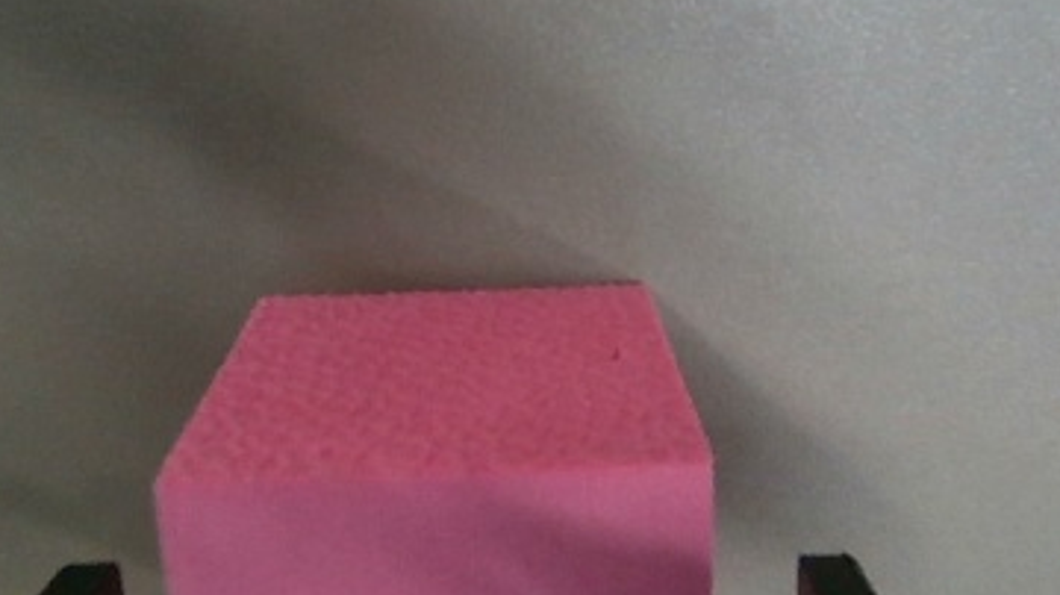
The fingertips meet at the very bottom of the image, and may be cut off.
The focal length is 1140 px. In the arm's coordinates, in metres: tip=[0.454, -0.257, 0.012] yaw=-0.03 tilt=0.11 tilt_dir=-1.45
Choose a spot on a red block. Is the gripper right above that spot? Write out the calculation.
Red block: pixel (443, 581)
Going straight down, the gripper lands at: (464, 572)
Offset right in the picture ~ 0.000 m
Offset up in the picture ~ 0.025 m
Picture right, in the arm's axes = (cos(yaw), sin(yaw)) = (cos(-0.03), sin(-0.03)) = (1.000, -0.030)
Picture up, in the arm's axes = (-sin(yaw), cos(yaw)) = (0.030, 1.000)
Move = offset right * picture right + offset up * picture up = 0.000 * (1.000, -0.030) + 0.025 * (0.030, 1.000) = (0.001, 0.025) m
New position = tip + move = (0.454, -0.257) + (0.001, 0.025) = (0.455, -0.232) m
Length of the move = sqrt(0.001**2 + 0.025**2) = 0.025 m
Lined up (within 0.02 m)? 0.025 >= 0.02, so no
